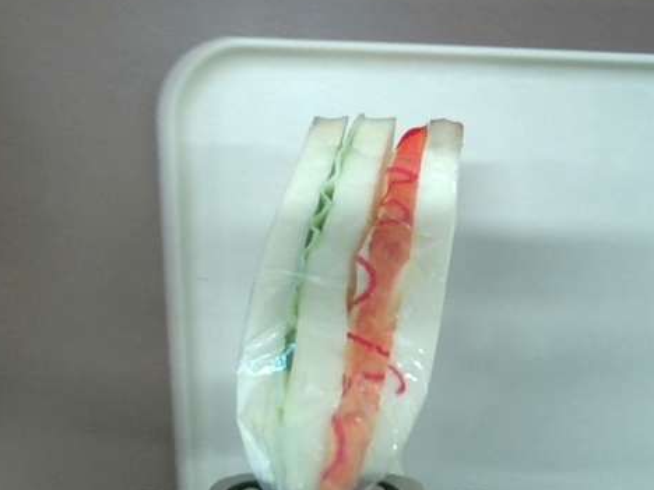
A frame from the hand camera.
1. How far off is the surface at <221, 69> from whoever took this picture?
Approximately 24.1 cm.
2. How far off is the tray seen at <618, 256> from whoever took this picture?
Approximately 23.8 cm.
3. How far off is the surface at <573, 305> from whoever took this picture?
Approximately 24.4 cm.
4. How far off is the sandwich seen at <351, 341> from whoever took this picture?
Approximately 12.3 cm.
5. How far off is the surface at <489, 161> from whoever took this picture?
Approximately 23.7 cm.
6. How far off is the surface at <155, 372> from whoever took this picture?
Approximately 27.3 cm.
